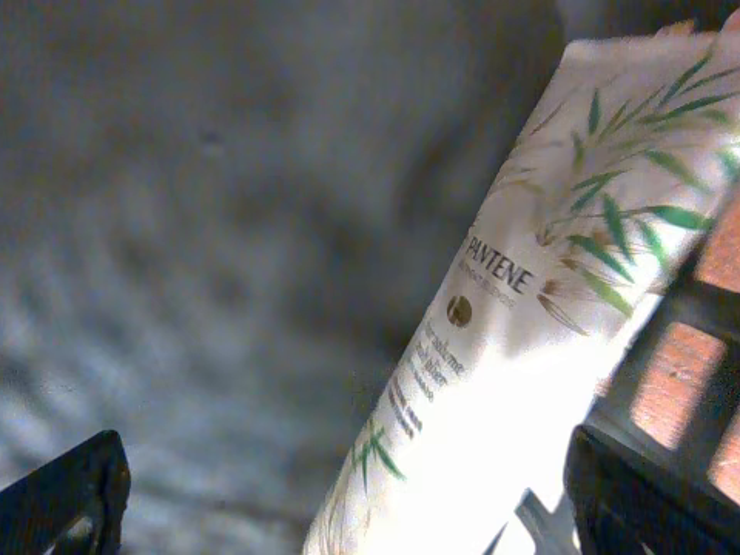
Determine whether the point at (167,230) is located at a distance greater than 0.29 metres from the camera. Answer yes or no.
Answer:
no
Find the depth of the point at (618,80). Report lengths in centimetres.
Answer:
13.2 centimetres
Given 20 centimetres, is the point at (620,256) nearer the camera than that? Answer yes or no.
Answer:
yes
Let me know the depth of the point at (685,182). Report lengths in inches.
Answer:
4.2 inches
